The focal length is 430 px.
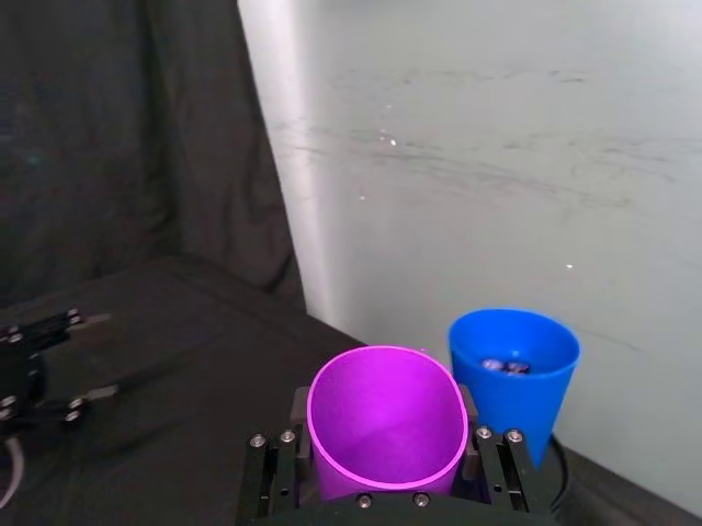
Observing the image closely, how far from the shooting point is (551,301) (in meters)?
0.62

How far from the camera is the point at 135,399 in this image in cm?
45.6

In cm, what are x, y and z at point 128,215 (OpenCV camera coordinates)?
(-39.6, -8.7, 76.8)

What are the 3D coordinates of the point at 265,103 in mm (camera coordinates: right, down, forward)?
(-179, -340, 914)

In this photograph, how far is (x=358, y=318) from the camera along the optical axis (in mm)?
1007

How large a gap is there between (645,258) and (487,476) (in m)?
0.50

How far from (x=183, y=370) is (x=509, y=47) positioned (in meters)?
0.56

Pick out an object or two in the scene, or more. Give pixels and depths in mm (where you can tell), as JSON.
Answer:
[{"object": "blue cup", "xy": [514, 367]}, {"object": "purple cup", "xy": [384, 421], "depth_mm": 175}]

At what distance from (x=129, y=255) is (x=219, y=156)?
0.25m

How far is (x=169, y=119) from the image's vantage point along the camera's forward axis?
771mm

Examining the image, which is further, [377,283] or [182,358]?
[377,283]

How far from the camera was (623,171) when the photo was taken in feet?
1.63

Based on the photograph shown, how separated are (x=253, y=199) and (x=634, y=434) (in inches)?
29.40

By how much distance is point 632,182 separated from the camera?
19.50 inches

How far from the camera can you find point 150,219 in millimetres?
797

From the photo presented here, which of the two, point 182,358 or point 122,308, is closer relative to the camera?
point 182,358

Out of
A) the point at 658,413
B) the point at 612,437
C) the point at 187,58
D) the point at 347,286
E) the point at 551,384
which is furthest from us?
the point at 347,286

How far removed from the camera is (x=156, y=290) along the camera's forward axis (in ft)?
2.25
